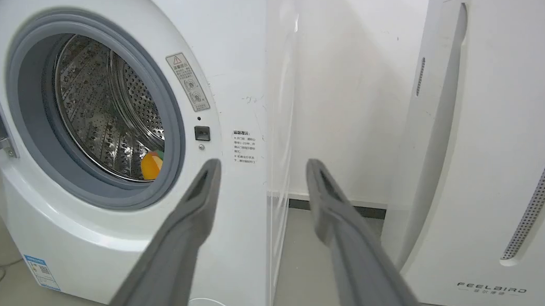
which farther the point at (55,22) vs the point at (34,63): point at (34,63)
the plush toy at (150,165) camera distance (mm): 613
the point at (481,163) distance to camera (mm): 451
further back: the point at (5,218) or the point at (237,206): point at (5,218)
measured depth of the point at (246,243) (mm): 416
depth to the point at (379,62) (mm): 746
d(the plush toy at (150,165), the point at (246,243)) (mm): 343
